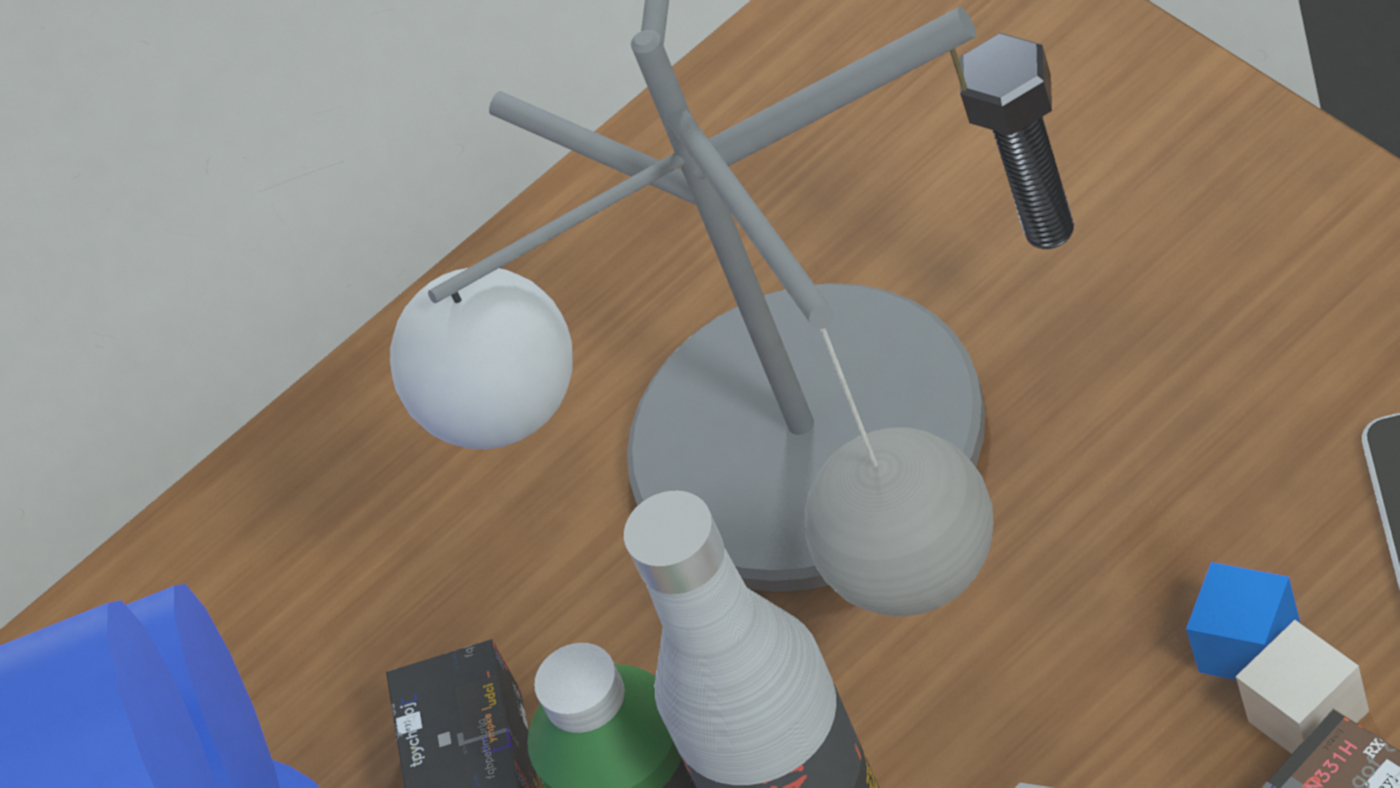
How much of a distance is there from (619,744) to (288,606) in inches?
9.79

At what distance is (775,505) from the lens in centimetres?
153.9

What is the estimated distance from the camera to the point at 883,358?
5.148ft

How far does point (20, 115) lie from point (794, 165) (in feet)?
3.86

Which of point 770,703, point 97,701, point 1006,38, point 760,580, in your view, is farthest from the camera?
point 760,580

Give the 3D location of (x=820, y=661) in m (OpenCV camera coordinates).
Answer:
(0.042, 0.093, 1.337)

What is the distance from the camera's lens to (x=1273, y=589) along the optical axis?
1.44 m

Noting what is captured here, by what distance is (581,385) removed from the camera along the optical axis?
162.0 cm

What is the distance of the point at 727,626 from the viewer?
129.5 cm

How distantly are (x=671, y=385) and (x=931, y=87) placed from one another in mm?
189

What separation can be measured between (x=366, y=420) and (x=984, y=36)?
31.7cm

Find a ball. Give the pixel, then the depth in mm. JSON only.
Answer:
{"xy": [482, 361], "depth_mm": 1375}

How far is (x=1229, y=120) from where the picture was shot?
161.5 cm

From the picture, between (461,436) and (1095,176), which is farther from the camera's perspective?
(1095,176)

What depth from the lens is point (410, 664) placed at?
1506mm

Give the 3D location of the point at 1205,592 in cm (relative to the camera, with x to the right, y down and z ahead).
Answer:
(18.9, 7.4, 144.2)

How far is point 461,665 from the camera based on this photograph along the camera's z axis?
149.9 centimetres

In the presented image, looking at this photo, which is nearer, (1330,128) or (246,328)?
(1330,128)
